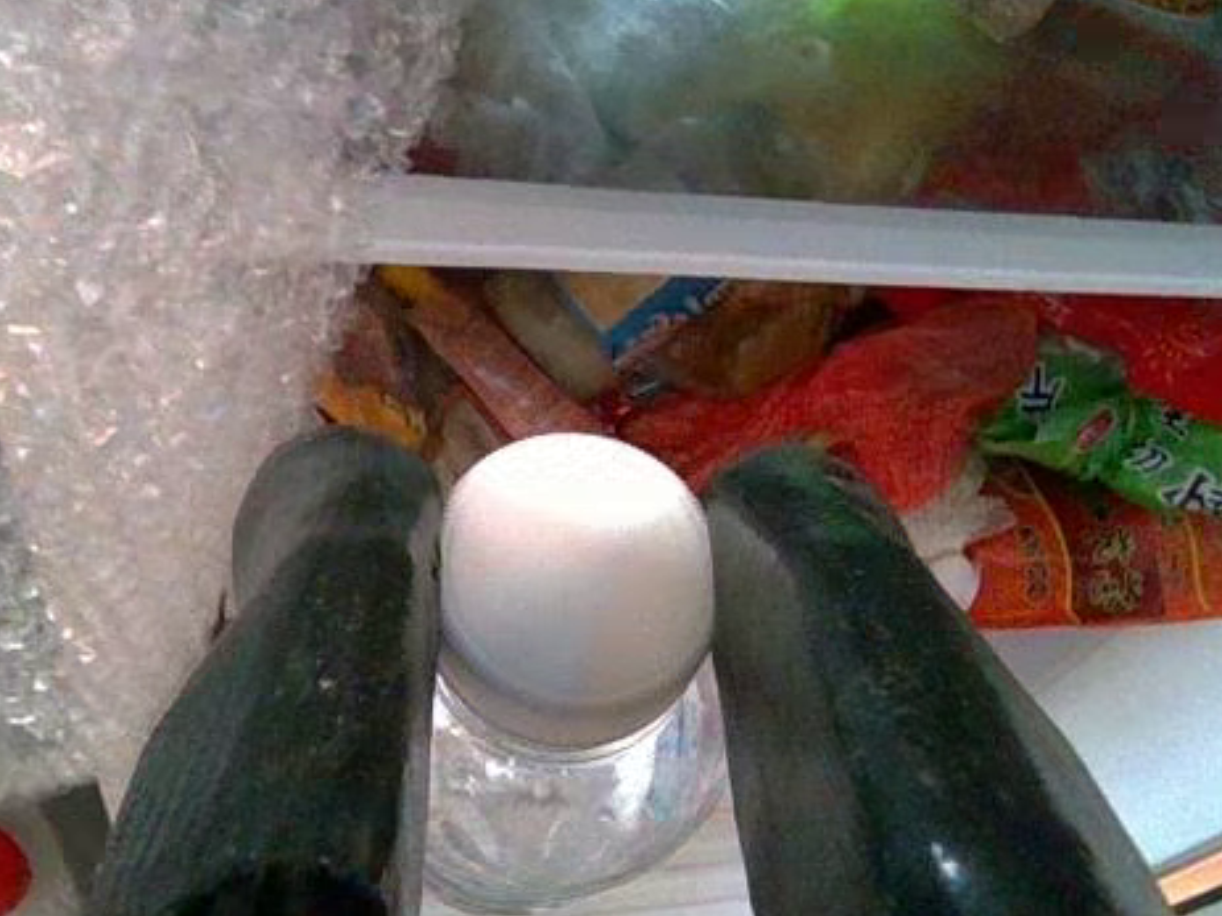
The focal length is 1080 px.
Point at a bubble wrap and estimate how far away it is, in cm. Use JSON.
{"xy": [25, 96], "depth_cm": 12.8}
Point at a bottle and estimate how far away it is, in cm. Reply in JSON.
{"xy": [624, 592], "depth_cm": 9.1}
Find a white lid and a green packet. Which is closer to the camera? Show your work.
White lid: at (576, 574), depth ≈ 9.0 cm
Green packet: at (1075, 421), depth ≈ 50.2 cm
Depths: 9.0 < 50.2
Closer: white lid
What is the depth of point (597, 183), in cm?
50.3
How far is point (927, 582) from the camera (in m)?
0.075
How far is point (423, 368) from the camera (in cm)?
48.9
